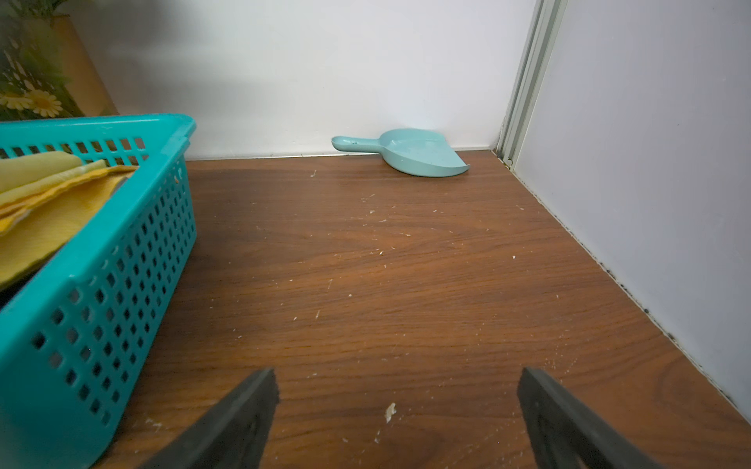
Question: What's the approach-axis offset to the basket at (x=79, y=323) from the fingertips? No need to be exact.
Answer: The basket is 28 mm ahead.

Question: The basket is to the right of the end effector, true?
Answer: no

